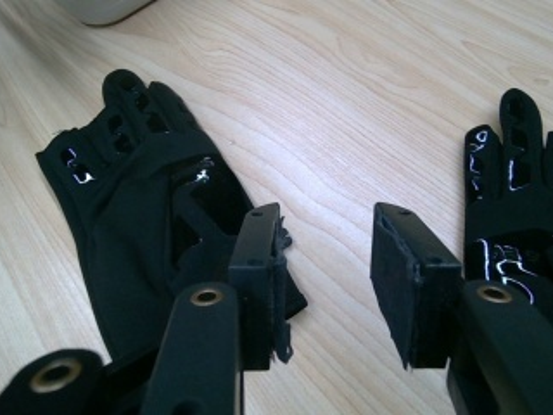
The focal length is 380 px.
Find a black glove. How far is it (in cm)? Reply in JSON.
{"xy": [151, 196], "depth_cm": 21.8}
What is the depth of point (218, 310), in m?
0.07
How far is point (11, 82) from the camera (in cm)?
29.2
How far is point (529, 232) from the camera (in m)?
0.19
